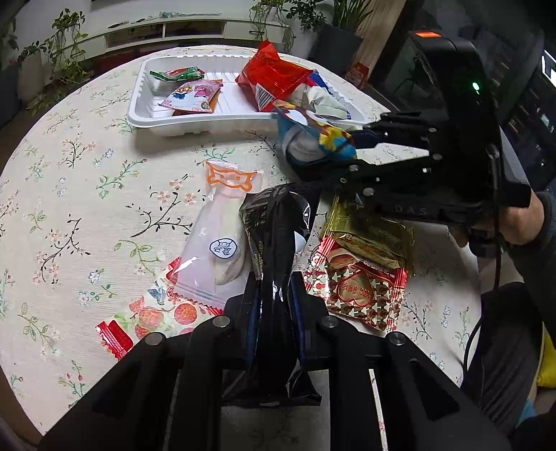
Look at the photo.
sensor-to-red heart packet distance: 13cm
glossy black snack packet position in the image: (273,226)
the white tray located at (210,122) compared to pixel (273,38), nearer: the white tray located at (210,122)
